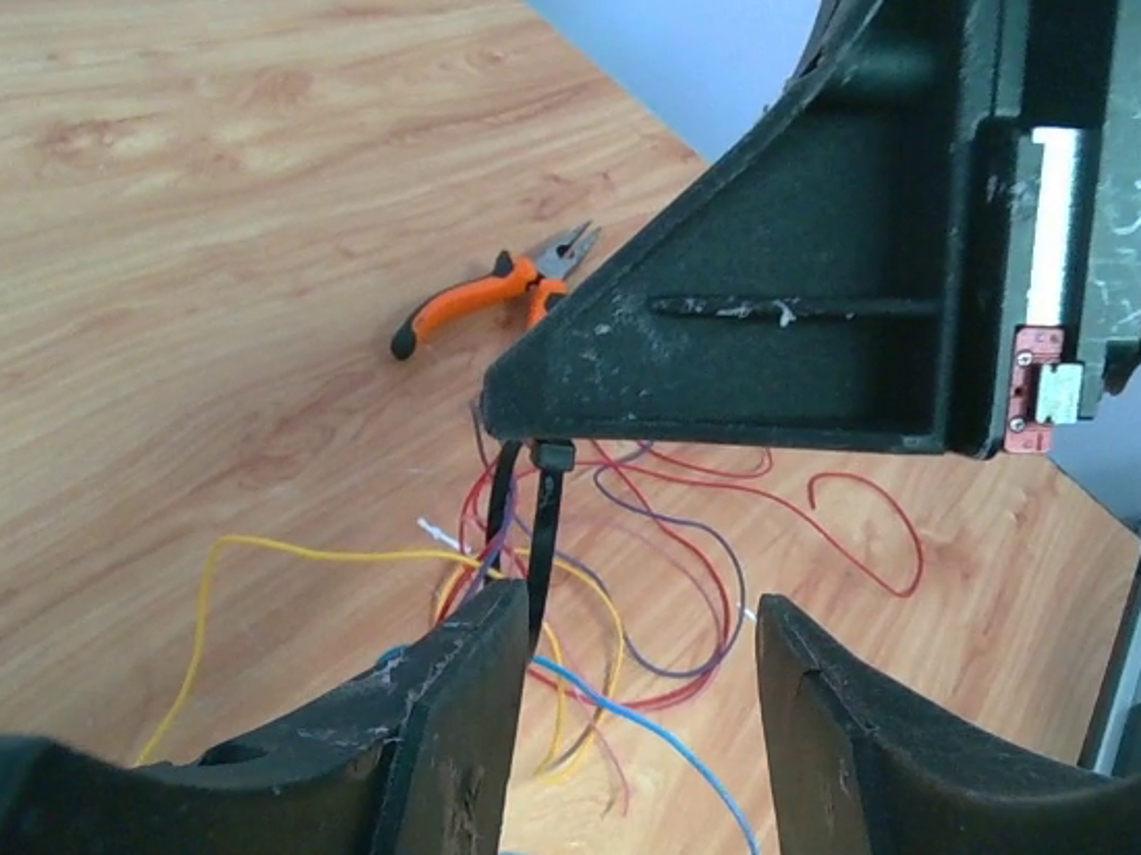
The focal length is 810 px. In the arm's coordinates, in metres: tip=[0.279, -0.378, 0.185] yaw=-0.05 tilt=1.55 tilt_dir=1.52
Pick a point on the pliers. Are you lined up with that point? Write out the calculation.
Pliers: at (538, 270)
Spot straight below the gripper: (456, 847)
Gap right in the picture ≈ -0.010 m (measured in the arm's xy plane; from this camera angle, the point appears right of the landing spot)
Gap up in the picture ≈ 0.280 m
Picture right, in the arm's axes = (cos(yaw), sin(yaw)) = (cos(-0.05), sin(-0.05)) = (0.999, -0.050)
Picture up, in the arm's axes = (-sin(yaw), cos(yaw)) = (0.050, 0.999)
Move = gap right × picture right + gap up × picture up = -0.010 × (0.999, -0.050) + 0.280 × (0.050, 0.999) = (0.004, 0.280) m
Goal = tip + move = (0.279, -0.378) + (0.004, 0.280) = (0.283, -0.098) m
Length of the move = √(0.004² + 0.280²) = 0.280 m
Lined up (within 0.02 m)? 0.280 ≥ 0.02, so no
